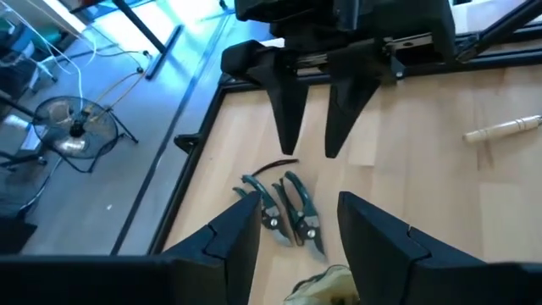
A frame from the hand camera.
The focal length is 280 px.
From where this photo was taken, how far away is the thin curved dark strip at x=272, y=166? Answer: 0.54 meters.
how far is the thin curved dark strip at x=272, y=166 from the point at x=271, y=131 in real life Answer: 0.09 meters or so.
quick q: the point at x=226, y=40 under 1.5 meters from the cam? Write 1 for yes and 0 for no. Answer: 0
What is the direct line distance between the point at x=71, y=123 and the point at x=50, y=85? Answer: 2.25 meters or so.
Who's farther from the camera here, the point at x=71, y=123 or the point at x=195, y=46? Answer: The point at x=195, y=46.
